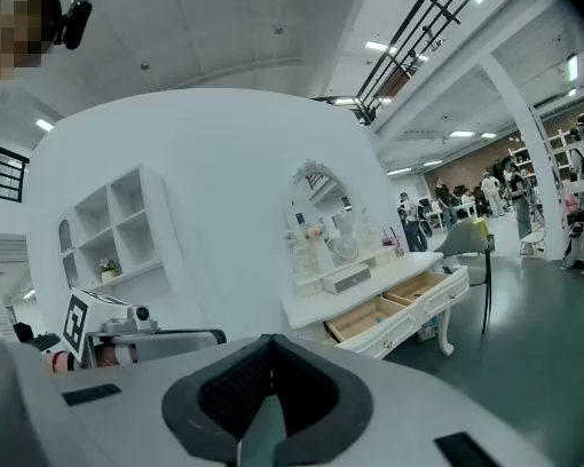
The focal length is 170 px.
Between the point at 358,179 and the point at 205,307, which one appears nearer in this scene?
the point at 205,307

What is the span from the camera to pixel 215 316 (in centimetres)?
102.4

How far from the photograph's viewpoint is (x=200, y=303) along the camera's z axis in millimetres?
1014

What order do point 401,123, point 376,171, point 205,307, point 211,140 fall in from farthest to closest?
point 401,123
point 376,171
point 211,140
point 205,307

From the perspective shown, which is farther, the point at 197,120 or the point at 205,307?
the point at 197,120

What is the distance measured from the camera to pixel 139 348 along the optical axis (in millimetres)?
91

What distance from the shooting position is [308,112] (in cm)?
134.7

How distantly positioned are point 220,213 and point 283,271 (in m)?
0.593

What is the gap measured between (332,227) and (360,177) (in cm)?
46.8

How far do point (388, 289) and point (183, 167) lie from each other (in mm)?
1548

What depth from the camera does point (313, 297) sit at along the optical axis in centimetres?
98.1

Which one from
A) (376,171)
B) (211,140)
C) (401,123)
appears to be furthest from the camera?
(401,123)

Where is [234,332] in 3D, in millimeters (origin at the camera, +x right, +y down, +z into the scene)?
(-391, 685, 1034)

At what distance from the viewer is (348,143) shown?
135.9 cm

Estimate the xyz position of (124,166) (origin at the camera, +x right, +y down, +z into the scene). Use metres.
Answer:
(-1.334, -0.590, 0.995)

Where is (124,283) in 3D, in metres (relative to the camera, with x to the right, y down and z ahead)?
(-1.219, 0.342, 0.887)

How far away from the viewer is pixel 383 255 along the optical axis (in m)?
1.131

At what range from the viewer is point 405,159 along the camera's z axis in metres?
4.407

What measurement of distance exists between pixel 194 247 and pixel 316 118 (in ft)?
4.652

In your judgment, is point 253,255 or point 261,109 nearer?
point 253,255

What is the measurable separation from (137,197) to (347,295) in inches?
60.20

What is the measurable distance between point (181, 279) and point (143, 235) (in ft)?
1.474

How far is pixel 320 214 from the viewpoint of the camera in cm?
125.1
